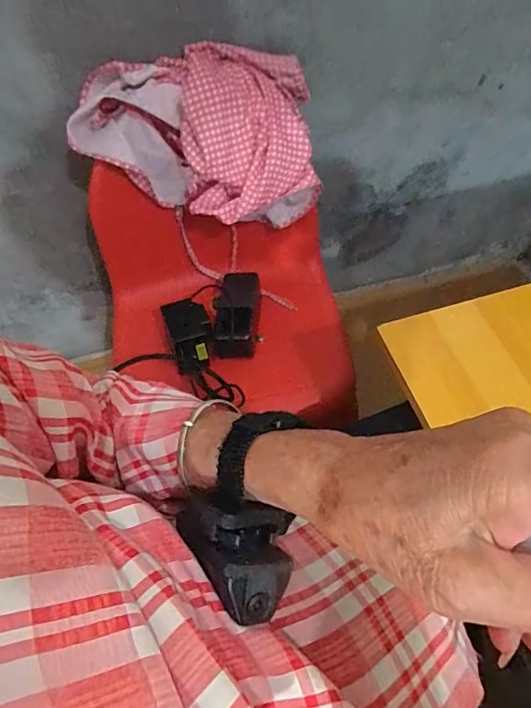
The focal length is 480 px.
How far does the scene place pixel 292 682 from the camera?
198mm

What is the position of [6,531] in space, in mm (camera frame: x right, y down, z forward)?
(-81, 55, 149)

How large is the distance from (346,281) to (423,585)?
1.003 metres

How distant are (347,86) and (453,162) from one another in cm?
28.1

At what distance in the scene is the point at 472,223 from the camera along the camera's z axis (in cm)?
103.1

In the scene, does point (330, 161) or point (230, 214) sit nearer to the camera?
point (230, 214)

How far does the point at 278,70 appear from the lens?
609 millimetres

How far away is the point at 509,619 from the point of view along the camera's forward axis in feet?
0.467

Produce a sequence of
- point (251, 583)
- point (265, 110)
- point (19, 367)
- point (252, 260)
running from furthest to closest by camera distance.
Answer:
point (252, 260)
point (265, 110)
point (19, 367)
point (251, 583)

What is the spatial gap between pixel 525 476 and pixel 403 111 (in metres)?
0.791

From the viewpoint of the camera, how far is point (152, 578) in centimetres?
19.0

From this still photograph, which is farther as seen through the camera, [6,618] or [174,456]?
[174,456]

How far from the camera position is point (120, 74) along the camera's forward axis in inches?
22.95

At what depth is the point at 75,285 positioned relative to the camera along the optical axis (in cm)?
89.2

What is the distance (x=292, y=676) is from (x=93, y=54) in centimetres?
74.6

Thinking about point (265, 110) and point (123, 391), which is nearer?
point (123, 391)

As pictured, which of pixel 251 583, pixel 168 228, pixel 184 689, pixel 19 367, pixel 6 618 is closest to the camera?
pixel 6 618

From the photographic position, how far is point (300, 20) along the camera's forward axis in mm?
644

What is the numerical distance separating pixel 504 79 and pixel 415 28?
0.649 feet

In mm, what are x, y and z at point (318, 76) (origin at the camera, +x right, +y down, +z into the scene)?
(78, -412, 709)

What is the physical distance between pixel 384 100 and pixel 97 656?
0.825m

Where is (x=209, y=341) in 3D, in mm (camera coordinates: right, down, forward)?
(-76, -17, 646)

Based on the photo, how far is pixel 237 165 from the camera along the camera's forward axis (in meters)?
0.611
